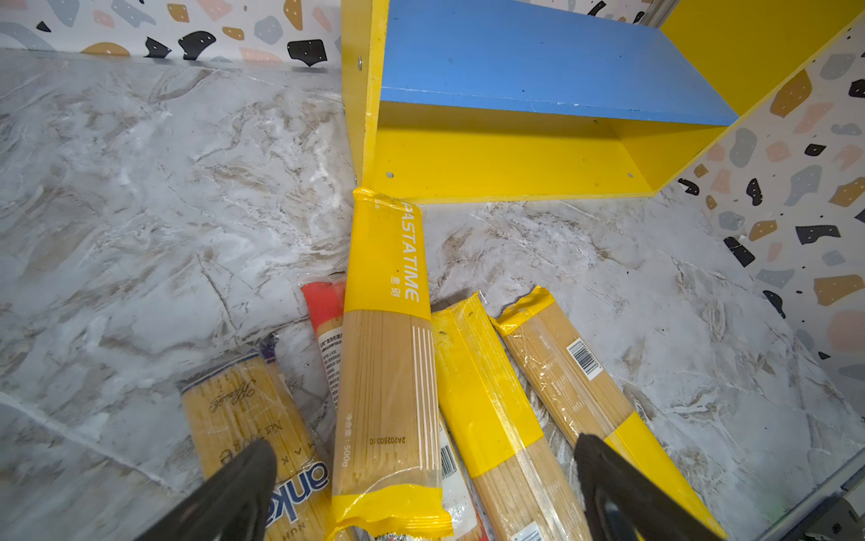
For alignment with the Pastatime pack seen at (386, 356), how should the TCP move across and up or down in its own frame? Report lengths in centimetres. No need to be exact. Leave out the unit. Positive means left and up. [3, -8]
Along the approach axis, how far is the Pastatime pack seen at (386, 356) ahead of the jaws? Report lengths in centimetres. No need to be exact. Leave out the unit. 14
